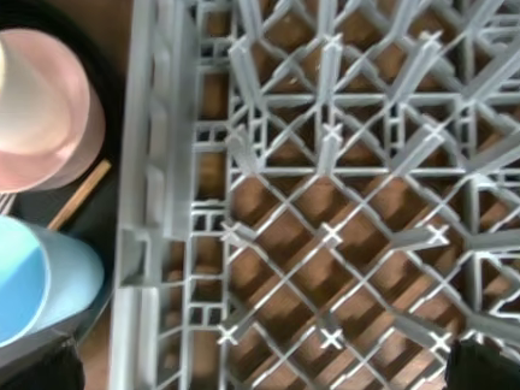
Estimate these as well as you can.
**Question:** With the least rotation, the arm should get the blue cup off the edge of the image. Should the camera yaw left or right?
**Answer:** Right

**Question:** Is there more horizontal room between the blue cup and the right edge of the photo than between it and the left edge?
**Answer:** Yes

